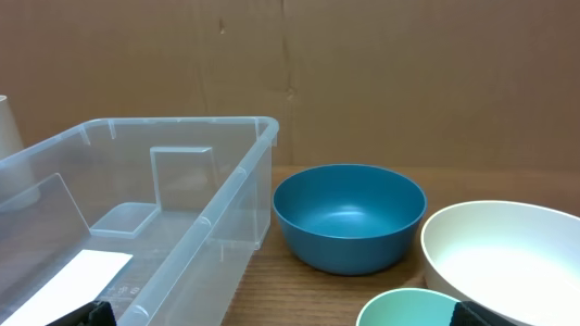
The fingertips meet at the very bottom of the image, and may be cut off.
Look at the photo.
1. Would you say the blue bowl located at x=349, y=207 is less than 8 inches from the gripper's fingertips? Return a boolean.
false
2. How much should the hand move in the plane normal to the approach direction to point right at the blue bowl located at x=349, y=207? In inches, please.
right: 3.7 inches / down: 5.5 inches
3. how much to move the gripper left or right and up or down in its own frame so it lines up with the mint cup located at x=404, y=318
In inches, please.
right: 3.5 inches / down: 4.4 inches
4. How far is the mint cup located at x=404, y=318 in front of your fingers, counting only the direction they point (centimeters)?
11.6 centimeters
